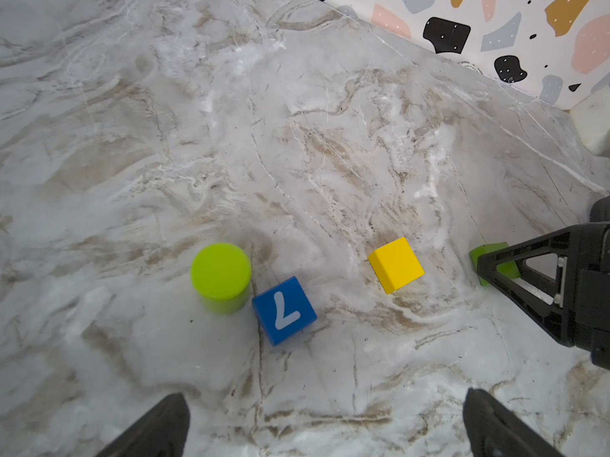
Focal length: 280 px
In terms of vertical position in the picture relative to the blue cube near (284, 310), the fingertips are further down.
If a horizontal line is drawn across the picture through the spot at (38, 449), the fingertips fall above it.
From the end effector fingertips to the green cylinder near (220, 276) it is 0.085 m.
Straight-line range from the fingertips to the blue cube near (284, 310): 0.082 m.
